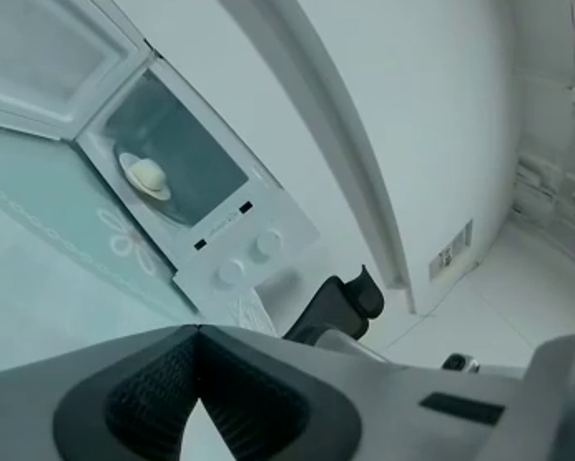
In terms of depth, which comes first from the camera: the spot at (334, 25) or the spot at (122, 19)? -> spot at (122, 19)
Distance of the spot at (253, 260) from the lens (cm)? -> 40.3
From where this photo was taken, how far away is the spot at (5, 85) (cm)? -> 15.3
Is the spot at (88, 223) more distant from the camera than 20 centimeters? Answer yes or no. -> yes
